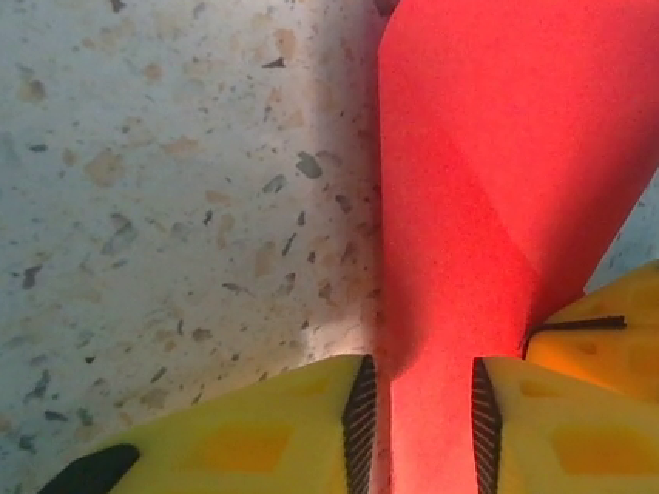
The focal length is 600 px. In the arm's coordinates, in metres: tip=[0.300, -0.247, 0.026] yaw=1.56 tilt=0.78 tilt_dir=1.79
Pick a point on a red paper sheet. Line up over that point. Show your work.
Red paper sheet: at (557, 37)
Where the gripper would land: (358, 340)
Offset right in the image ≈ 0.046 m
Offset up in the image ≈ 0.050 m
Image right, in the arm's axes = (cos(yaw), sin(yaw)) = (cos(1.56), sin(1.56)) = (0.011, 1.000)
Image up, in the arm's axes = (-sin(yaw), cos(yaw)) = (-1.000, 0.011)
Move = offset right × image right + offset up × image up = 0.046 × (0.011, 1.000) + 0.050 × (-1.000, 0.011) = (-0.049, 0.047) m
Target = tip + move = (0.300, -0.247) + (-0.049, 0.047) = (0.251, -0.200) m
Length of the move = √((-0.049)² + 0.047²) = 0.068 m
Lined up before moving (within 0.02 m)? 0.068 ≥ 0.02, so no
